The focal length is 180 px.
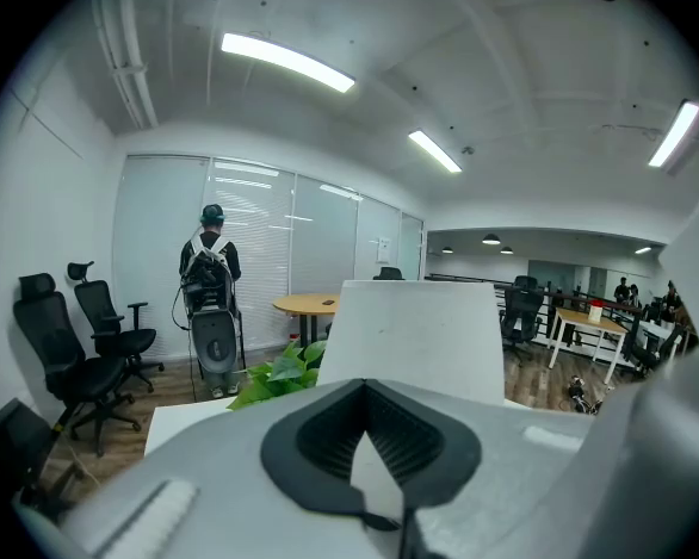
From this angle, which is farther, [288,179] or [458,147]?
[458,147]

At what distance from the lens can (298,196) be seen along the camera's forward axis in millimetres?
2223

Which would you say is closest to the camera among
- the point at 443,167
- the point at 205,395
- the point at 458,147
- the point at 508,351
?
the point at 205,395

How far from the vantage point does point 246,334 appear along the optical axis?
1.993m

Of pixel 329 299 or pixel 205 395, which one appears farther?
pixel 329 299

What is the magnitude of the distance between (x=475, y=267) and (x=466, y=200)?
6.049 ft

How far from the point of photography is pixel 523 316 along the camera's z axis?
1616 millimetres

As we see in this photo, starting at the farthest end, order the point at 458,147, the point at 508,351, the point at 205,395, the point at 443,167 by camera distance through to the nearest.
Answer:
the point at 443,167 > the point at 458,147 > the point at 508,351 > the point at 205,395

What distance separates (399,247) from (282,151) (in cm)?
251.4

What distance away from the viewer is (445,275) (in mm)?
4524

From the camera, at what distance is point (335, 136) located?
2.401 m

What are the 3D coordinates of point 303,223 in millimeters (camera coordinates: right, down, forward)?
(-606, -740, 2303)

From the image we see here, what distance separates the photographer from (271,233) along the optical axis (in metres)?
2.085

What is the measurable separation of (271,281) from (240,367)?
3.413ft

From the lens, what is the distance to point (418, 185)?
352.1 centimetres

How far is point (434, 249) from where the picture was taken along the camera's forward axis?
4480 mm

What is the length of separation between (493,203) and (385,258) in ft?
7.290

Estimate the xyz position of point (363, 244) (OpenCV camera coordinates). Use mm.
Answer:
(220, -564, 2890)

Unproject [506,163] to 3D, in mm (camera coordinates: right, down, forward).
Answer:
(2673, -2076, 2199)

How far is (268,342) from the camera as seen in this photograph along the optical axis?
7.044ft

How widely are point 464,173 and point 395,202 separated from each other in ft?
5.189

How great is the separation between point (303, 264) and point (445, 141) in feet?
10.097

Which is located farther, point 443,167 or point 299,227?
point 443,167
